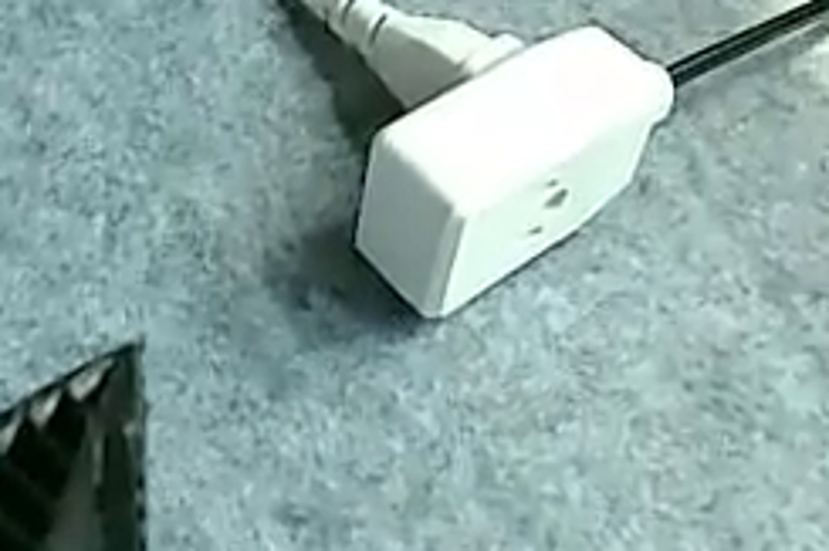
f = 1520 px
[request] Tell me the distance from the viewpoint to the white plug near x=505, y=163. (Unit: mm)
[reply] 224
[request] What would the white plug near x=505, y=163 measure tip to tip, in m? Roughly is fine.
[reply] 0.06
